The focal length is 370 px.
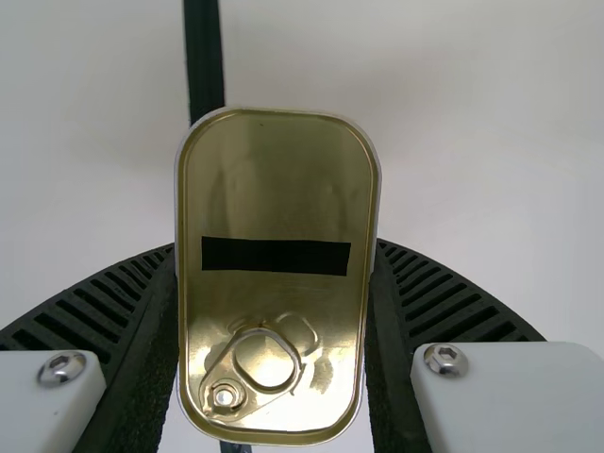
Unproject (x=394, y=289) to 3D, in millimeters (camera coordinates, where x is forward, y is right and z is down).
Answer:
(93, 23, 16)

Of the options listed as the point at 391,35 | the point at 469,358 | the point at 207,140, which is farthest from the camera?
the point at 391,35

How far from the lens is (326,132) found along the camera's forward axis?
0.323ft

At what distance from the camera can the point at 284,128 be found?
0.098m

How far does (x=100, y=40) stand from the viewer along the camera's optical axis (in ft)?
0.643

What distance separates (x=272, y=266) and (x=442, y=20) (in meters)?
0.174

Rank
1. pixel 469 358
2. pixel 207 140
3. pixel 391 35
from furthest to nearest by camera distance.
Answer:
pixel 391 35, pixel 207 140, pixel 469 358

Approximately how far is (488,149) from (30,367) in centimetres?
21.5

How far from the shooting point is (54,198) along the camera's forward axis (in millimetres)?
204

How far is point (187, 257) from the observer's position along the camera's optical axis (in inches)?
4.01

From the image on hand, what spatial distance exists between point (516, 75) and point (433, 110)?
0.161ft

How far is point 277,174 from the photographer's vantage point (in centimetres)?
10.0

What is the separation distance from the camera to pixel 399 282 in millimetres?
96

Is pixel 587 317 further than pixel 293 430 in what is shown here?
Yes

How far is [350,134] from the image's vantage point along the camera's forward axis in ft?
0.324

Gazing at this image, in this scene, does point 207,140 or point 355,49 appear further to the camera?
point 355,49

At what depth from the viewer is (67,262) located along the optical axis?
20.7 centimetres

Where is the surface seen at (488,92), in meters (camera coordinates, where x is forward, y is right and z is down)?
(0.200, 0.101, -0.073)

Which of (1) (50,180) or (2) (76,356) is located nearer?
(2) (76,356)

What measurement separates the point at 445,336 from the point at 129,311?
70mm

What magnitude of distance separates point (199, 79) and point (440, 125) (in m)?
0.133

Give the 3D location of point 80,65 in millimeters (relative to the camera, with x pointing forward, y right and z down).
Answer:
(197, -119, -86)

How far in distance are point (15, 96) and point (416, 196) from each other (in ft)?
0.738
